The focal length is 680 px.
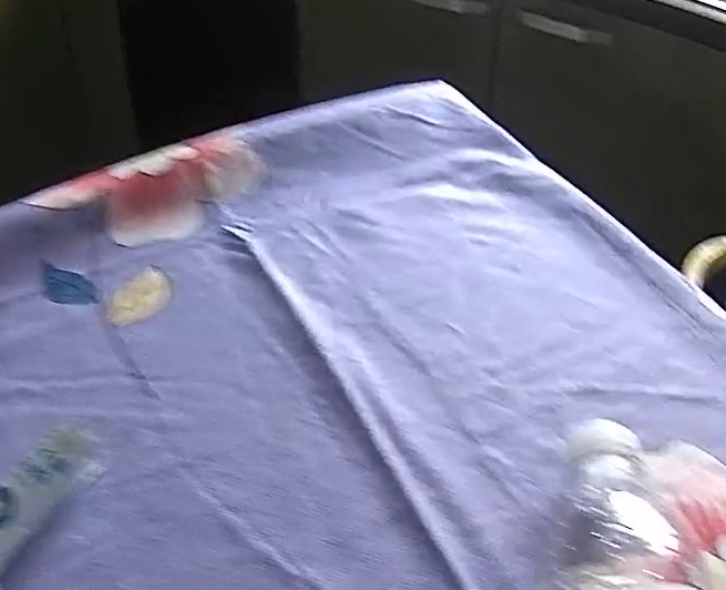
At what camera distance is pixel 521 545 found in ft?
0.82

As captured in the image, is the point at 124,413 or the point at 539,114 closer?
the point at 124,413

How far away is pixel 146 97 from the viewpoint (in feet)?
5.21

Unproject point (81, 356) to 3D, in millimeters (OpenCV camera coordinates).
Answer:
(-147, 28, 336)

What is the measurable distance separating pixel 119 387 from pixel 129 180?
0.18 m

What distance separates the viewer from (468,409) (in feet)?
1.01

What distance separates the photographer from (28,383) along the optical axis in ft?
1.05

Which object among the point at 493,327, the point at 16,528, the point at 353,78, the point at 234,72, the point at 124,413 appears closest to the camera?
the point at 16,528

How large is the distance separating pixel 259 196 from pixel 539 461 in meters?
0.26

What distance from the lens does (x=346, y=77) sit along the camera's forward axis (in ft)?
3.76

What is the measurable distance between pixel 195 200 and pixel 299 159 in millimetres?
81

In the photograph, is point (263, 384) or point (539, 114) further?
point (539, 114)

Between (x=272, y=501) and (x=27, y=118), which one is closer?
(x=272, y=501)

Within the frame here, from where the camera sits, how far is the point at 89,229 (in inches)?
16.47

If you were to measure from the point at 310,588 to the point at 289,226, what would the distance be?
0.801 feet

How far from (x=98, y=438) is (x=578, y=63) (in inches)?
31.10

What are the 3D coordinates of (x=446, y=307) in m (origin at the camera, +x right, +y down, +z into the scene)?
(0.044, 0.006, 0.365)

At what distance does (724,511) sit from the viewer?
10.26 inches

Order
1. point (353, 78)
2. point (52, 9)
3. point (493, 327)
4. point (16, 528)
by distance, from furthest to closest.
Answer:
point (52, 9) > point (353, 78) > point (493, 327) > point (16, 528)

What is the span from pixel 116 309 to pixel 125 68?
4.677 ft

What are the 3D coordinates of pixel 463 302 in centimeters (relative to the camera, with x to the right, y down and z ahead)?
(5.5, 0.3, 36.9)

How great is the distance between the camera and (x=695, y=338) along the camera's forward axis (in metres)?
0.35

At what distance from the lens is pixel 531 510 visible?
0.26 metres
